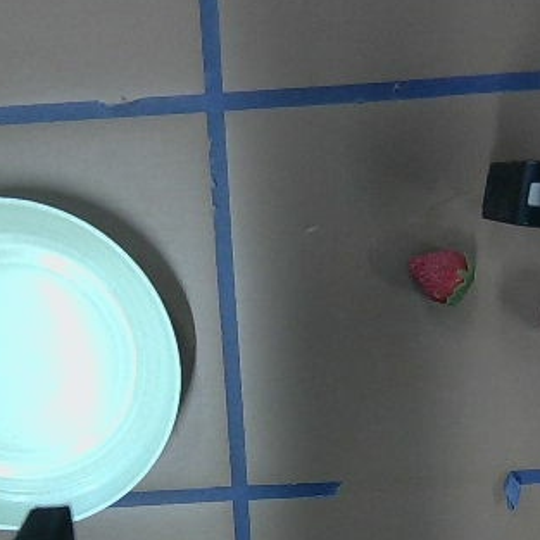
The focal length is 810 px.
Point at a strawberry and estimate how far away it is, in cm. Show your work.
Position in the image: (444, 273)
Endpoints: (424, 253), (464, 294)
Apparent span = √((464 − 424)² + (294 − 253)²) = 57 px
Physical span ≈ 3.2 cm
Depth = focal length × physical span / apparent span = 810 × 3.2 / 57 = 45.5 cm
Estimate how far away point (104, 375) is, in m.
0.478
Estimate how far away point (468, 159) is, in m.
0.451
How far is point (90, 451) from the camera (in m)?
0.490
